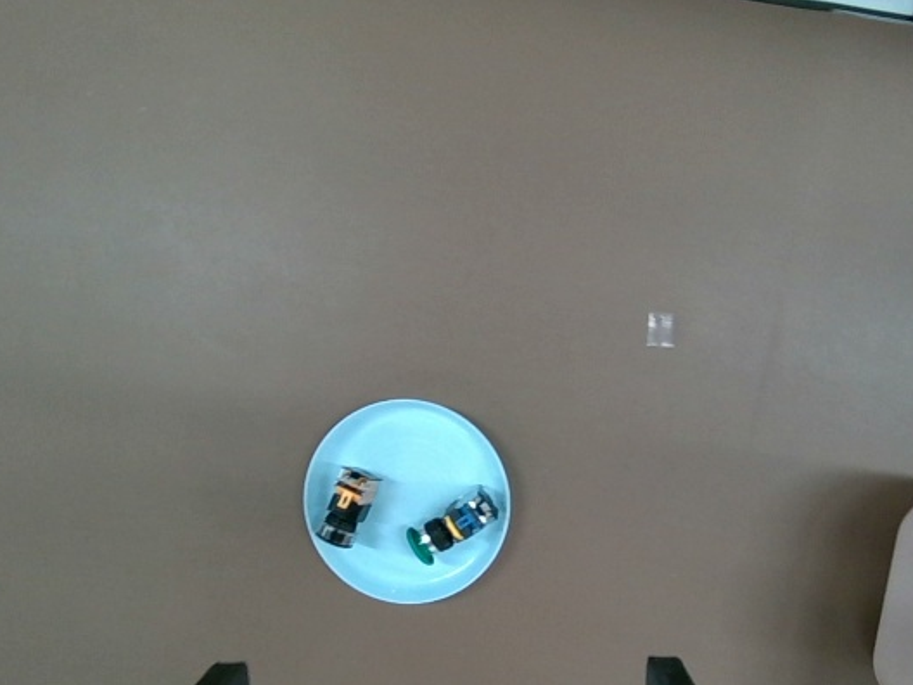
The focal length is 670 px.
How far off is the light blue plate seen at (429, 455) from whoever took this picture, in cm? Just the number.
60.5
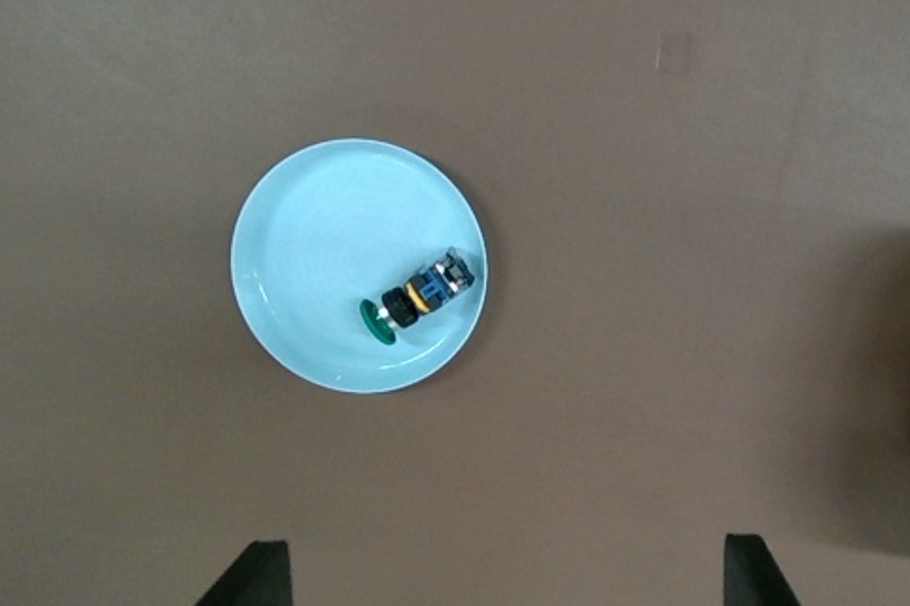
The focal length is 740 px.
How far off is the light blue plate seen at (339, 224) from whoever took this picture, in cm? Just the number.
53.4
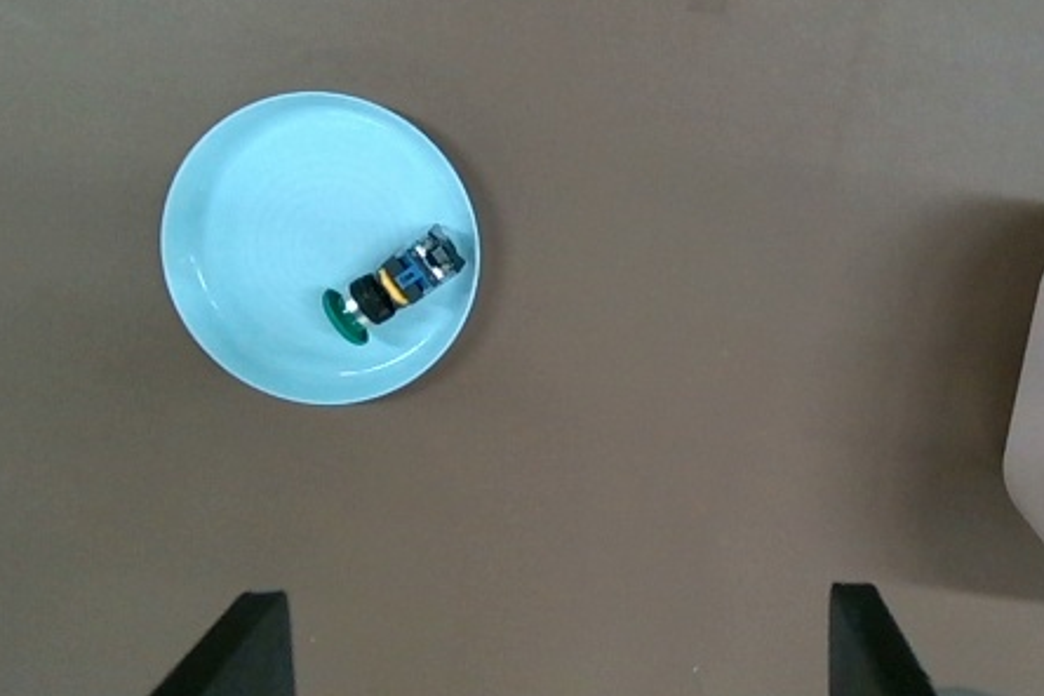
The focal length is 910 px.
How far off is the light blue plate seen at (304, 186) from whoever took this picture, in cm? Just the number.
53.7
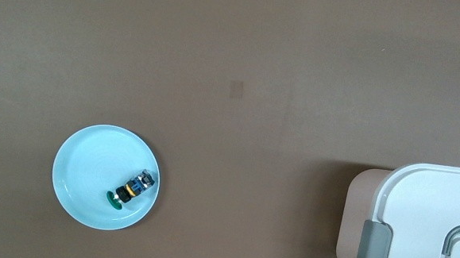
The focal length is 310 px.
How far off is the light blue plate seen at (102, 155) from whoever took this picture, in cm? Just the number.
53.9
